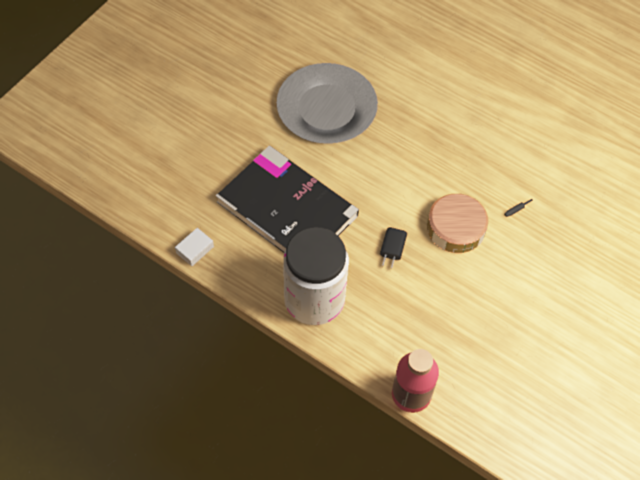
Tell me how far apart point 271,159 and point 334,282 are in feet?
0.943

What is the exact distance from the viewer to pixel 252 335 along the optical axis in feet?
7.286

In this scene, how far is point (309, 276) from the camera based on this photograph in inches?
49.41

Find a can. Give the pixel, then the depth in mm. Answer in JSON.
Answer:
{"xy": [457, 223], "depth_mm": 1414}

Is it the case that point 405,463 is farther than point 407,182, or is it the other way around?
point 405,463

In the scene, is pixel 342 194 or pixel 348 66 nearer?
pixel 342 194

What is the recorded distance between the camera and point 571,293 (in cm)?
140.2

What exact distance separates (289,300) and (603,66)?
674mm

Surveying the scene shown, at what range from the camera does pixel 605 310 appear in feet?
4.558

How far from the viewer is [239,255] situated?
4.663 ft

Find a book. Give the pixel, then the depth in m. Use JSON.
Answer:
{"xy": [284, 200], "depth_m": 1.447}

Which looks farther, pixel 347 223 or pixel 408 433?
pixel 408 433

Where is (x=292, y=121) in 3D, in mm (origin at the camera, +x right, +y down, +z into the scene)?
(-42, -182, 1526)

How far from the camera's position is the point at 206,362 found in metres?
2.186

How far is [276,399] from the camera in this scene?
214.6 centimetres

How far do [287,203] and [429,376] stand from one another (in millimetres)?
356

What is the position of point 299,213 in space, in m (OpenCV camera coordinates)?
(-0.030, -0.038, 1.436)

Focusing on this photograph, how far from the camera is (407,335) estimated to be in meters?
1.364

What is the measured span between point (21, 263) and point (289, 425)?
0.734m
